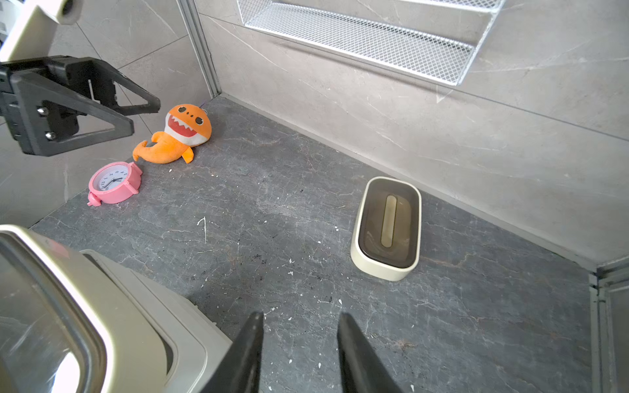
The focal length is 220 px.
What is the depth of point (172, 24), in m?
0.66
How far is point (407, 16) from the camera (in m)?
0.39
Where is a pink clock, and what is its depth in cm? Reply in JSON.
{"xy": [114, 182], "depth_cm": 57.9}
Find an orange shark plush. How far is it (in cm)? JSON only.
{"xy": [186, 131], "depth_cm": 61.7}
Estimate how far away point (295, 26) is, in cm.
45.0
